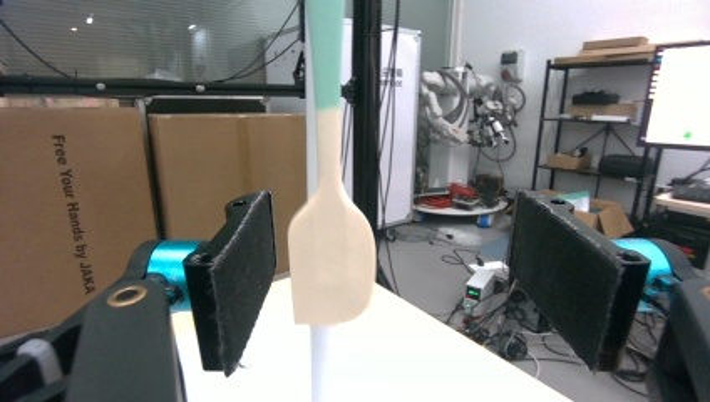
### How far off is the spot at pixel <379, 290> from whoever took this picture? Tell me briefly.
Roughly 0.63 meters.

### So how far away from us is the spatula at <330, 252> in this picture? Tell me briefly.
0.17 meters.

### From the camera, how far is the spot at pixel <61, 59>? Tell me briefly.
2.07 meters, roughly.

